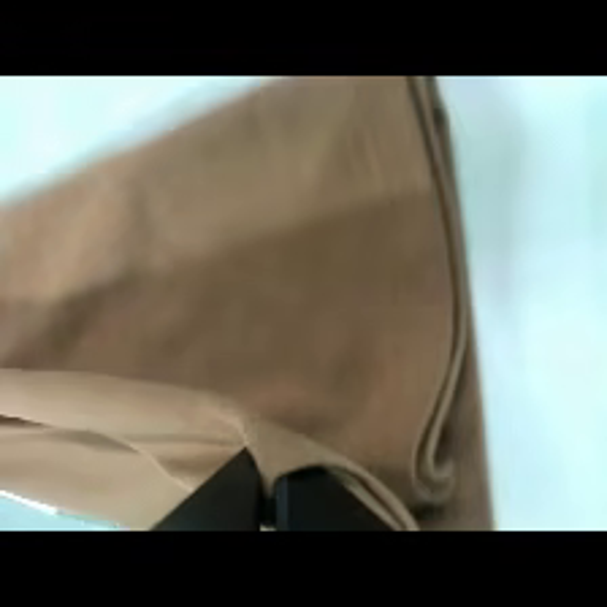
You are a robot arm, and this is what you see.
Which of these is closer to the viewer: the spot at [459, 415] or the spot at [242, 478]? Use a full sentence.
The spot at [459, 415] and the spot at [242, 478] differ in depth, and the closer of them is the spot at [242, 478].
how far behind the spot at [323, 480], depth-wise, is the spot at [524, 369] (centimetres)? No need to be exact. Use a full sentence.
Subtracting the depth of the spot at [323, 480] from that of the spot at [524, 369] gives 3 centimetres.
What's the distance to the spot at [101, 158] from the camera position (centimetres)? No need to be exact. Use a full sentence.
Relative to the camera, the spot at [101, 158] sits at a depth of 29 centimetres.
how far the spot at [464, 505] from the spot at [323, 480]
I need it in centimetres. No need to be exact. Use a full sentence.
The spot at [464, 505] and the spot at [323, 480] are 7 centimetres apart.
